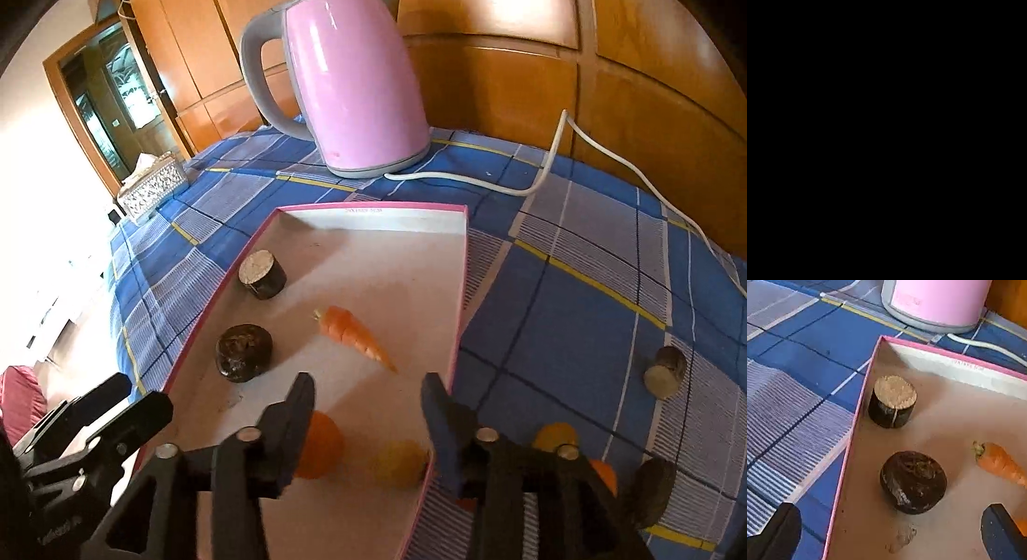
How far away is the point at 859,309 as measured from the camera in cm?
38.5

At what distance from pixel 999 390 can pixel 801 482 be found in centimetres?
22.4

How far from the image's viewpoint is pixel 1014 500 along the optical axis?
0.704 ft

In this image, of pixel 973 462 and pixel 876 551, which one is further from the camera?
pixel 973 462

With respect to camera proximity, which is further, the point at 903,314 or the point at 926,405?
the point at 903,314

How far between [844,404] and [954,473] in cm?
10.7

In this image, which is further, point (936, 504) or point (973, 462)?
point (973, 462)

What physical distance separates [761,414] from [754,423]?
0.036ft

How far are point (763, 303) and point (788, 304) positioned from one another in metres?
0.036

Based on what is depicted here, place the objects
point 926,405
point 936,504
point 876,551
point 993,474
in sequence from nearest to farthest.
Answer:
point 876,551 < point 936,504 < point 993,474 < point 926,405

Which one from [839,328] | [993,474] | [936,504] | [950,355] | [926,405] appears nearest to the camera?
[936,504]

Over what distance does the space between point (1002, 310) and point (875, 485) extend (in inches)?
17.44

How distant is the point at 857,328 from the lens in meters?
0.351

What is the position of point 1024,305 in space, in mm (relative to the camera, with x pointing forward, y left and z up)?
(474, -245, 206)

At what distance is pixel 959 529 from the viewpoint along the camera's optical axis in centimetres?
18.9

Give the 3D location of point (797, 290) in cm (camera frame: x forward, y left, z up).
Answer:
(40.1, 13.1, 18.9)

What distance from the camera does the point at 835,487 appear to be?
0.635 feet

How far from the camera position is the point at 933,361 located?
29.7 cm

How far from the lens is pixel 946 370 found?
0.989 ft

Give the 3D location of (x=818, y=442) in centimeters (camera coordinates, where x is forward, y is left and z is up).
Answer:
(22.0, 5.1, -1.7)

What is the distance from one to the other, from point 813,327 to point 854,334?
5.0 centimetres

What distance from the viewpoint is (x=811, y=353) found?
11.77 inches

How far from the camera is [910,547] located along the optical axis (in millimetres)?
174
